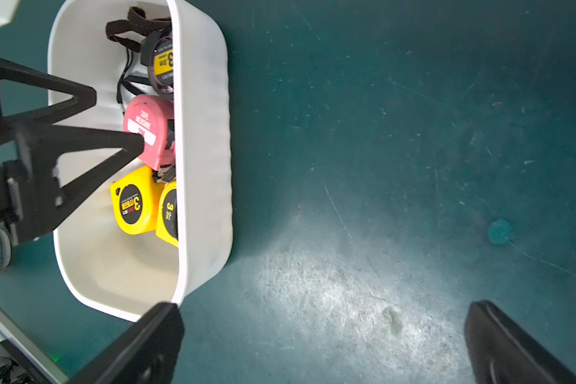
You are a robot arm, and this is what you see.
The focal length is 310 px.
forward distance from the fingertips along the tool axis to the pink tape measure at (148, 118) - 8 in.
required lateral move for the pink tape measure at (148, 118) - Left.
